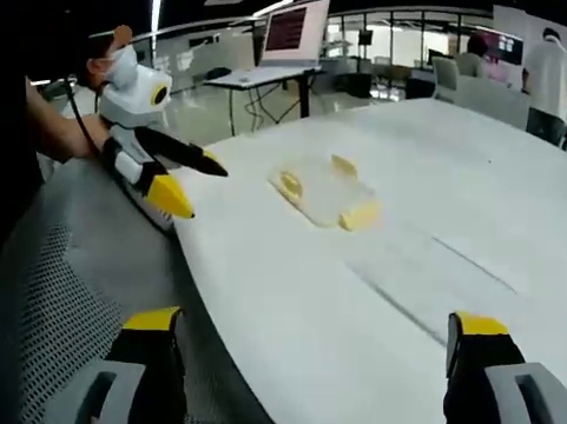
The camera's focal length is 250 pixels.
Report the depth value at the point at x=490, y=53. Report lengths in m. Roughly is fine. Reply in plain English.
The image puts the point at x=490, y=53 at a depth of 1.7m.
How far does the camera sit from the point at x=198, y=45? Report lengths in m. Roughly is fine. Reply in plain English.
From where the picture was taken, the point at x=198, y=45 is about 4.2m away.
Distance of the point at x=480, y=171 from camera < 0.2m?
No.
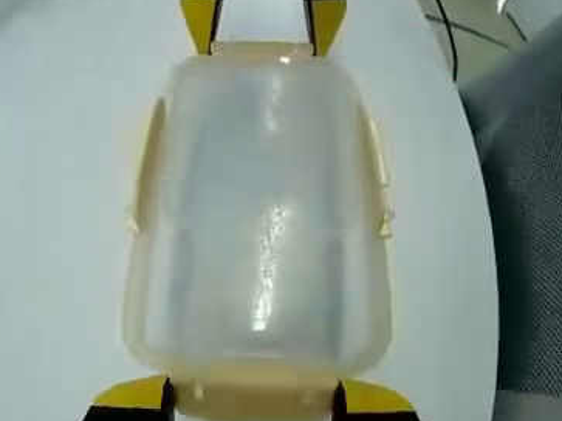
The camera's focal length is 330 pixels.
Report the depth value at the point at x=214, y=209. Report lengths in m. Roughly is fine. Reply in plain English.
The image puts the point at x=214, y=209 at a depth of 0.2m.
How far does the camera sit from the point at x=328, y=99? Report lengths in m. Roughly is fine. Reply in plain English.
From where the picture was taken, the point at x=328, y=99 is about 0.2m away.
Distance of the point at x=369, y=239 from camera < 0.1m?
No.
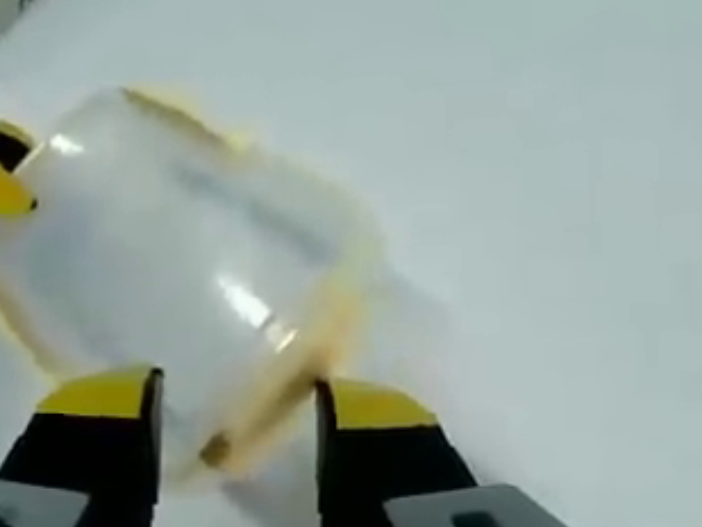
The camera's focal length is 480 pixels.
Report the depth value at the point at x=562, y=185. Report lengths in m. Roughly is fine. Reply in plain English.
The image puts the point at x=562, y=185 at a depth of 0.2m.
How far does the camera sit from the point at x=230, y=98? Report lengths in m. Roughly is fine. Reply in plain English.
From where the picture was taken, the point at x=230, y=98 is about 0.3m away.
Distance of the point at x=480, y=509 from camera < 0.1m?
Yes.
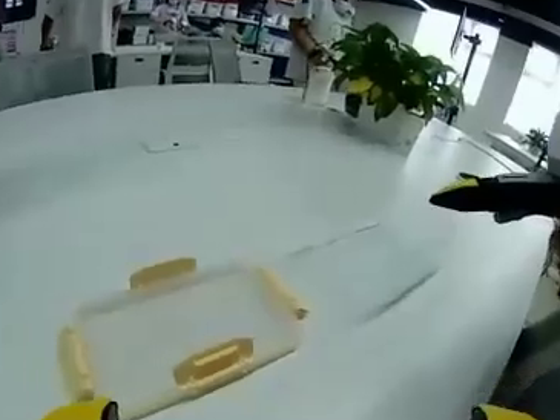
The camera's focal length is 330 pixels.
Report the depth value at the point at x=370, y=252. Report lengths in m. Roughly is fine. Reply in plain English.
The image puts the point at x=370, y=252 at a depth of 0.4m.
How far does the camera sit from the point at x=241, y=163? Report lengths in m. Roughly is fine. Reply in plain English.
From where the picture was taken, the point at x=241, y=163 is about 0.5m away.
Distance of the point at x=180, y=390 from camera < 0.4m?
Yes.
